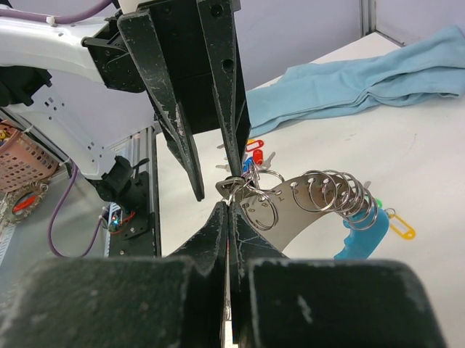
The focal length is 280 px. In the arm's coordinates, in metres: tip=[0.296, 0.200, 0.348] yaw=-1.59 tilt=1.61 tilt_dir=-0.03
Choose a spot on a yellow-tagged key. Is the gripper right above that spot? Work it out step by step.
Yellow-tagged key: pixel (399, 226)
Going straight down, the gripper lands at: (313, 339)
Gap right in the image ≈ 0.163 m
Gap up in the image ≈ 0.144 m
Image right, in the arm's axes = (cos(yaw), sin(yaw)) = (cos(-1.59), sin(-1.59)) = (-0.019, -1.000)
Image up, in the arm's axes = (-sin(yaw), cos(yaw)) = (1.000, -0.019)
Move = gap right × image right + gap up × image up = 0.163 × (-0.019, -1.000) + 0.144 × (1.000, -0.019) = (0.141, -0.166) m
Goal = tip + move = (0.296, 0.200) + (0.141, -0.166) = (0.437, 0.034) m
Distance to move = √(0.141² + (-0.166)²) = 0.218 m
Lined up (within 0.02 m)? 0.218 ≥ 0.02, so no
